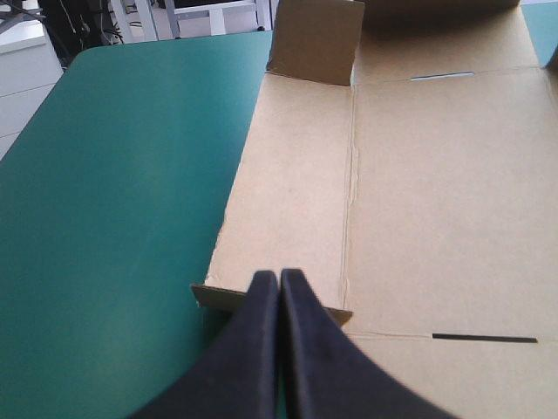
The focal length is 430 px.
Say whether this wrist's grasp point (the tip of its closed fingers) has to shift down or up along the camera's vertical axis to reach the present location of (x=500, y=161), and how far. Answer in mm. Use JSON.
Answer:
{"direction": "up", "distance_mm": 50}

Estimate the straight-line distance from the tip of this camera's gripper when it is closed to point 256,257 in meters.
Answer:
0.144

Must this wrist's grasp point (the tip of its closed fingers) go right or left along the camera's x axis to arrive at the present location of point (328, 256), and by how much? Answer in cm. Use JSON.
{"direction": "right", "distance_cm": 3.1}

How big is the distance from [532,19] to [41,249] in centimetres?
71.2

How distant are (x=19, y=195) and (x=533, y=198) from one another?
44.2cm

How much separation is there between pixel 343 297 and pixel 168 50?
1.765 ft

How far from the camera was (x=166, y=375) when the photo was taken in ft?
0.915

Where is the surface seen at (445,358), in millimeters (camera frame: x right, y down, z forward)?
(89, 89, 228)

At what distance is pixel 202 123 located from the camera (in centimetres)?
50.5

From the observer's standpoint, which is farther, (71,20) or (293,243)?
(71,20)

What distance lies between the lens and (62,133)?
0.506m

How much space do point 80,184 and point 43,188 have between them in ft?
0.120

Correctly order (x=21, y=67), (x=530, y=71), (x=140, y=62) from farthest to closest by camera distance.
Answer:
(x=21, y=67) > (x=140, y=62) > (x=530, y=71)

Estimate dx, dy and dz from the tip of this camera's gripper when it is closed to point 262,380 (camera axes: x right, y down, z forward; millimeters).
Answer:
(-4, -1, -51)

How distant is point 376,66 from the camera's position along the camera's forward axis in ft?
1.284

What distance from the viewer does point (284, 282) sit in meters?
0.106

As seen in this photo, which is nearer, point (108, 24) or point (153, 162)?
point (153, 162)

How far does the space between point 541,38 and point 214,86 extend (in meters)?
0.454

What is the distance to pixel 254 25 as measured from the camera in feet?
7.463

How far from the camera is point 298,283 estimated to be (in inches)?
4.24

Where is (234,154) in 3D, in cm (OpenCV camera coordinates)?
(-4.3, -3.6, 45.6)

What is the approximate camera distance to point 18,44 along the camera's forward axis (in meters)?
1.189

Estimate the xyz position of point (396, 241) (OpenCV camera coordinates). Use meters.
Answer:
(0.078, 0.034, 0.278)

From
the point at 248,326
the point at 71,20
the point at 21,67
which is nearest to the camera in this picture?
the point at 248,326

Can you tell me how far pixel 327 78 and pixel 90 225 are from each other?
0.808ft

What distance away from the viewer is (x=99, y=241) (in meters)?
0.373

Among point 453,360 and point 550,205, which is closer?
point 453,360
